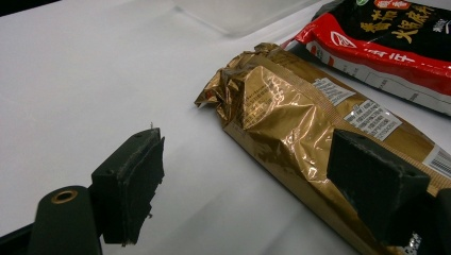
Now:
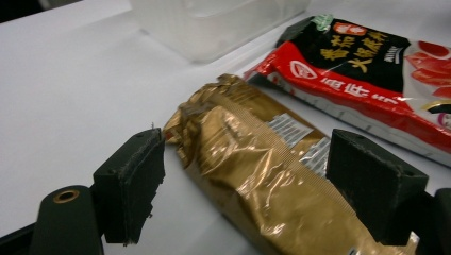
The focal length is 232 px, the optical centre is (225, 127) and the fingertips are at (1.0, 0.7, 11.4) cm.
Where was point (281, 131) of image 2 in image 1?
[324, 91]
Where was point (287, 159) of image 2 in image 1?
[332, 116]
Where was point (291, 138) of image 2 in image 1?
[335, 97]
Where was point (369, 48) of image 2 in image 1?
[414, 20]
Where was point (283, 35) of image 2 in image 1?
[319, 11]
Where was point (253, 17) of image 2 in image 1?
out of view
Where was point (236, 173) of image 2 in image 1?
[280, 126]
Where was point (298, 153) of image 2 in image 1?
[342, 111]
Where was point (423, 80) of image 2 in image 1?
out of view
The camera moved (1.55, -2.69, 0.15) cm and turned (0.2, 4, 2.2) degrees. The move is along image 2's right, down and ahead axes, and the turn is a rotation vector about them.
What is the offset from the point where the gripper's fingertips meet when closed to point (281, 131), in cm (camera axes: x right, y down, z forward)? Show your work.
In image 1: (324, 91)
Lens distortion: small
Without the rotation = (324, 91) rotated by (-0.2, -4, -2.2) degrees = (304, 89)
Parallax in y = 89 − 131 = -42 px
Pixels from centre = 89 − 127 = -38 px
Depth = (focal length × move down − pixels from centre × move ahead) / parallax = (232 × (-2.69) − (-38) × 0.15) / (-42) = (-624.08 − (-5.7)) / (-42) = -618.38 / (-42) = 14.7 cm
Right of the camera = (x − centre x) × depth / focal length = (281 − 225) × 14.7 / 232 = 3.5 cm
Down from the camera = (y − centre y) × depth / focal length = (131 − 127) × 14.7 / 232 = 0.3 cm
From the fingertips = (right, down, depth) − fingertips = (3.5, 0.3, 14.7) − (1.0, 0.7, 11.4) = (2.5, -0.4, 3.3) cm
If I closed now, would that point be between the fingertips? no
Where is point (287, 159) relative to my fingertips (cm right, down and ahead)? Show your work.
In image 1: (332, 116)
Lens distortion: small
Without the rotation = (332, 116) rotated by (-0.2, -4, -2.2) degrees = (312, 113)
Parallax in y = 113 − 159 = -46 px
Pixels from centre = 113 − 127 = -14 px
Depth = (focal length × move down − pixels from centre × move ahead) / parallax = (232 × (-2.69) − (-14) × 0.15) / (-46) = (-624.08 − (-2.1)) / (-46) = -621.98 / (-46) = 13.5 cm
Right of the camera = (x − centre x) × depth / focal length = (287 − 225) × 13.5 / 232 = 3.6 cm
Down from the camera = (y − centre y) × depth / focal length = (159 − 127) × 13.5 / 232 = 1.9 cm
From the fingertips = (right, down, depth) − fingertips = (3.6, 1.9, 13.5) − (1.0, 0.7, 11.4) = (2.6, 1.2, 2.1) cm
If I closed now, would that point be between the fingertips? no
